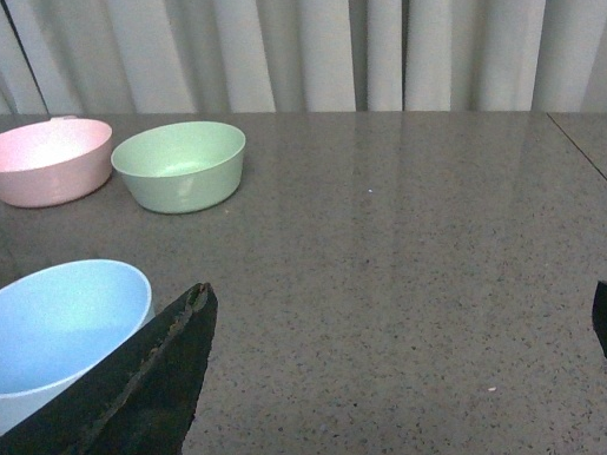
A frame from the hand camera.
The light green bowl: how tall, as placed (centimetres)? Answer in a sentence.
As it sits, the light green bowl is 4.6cm tall.

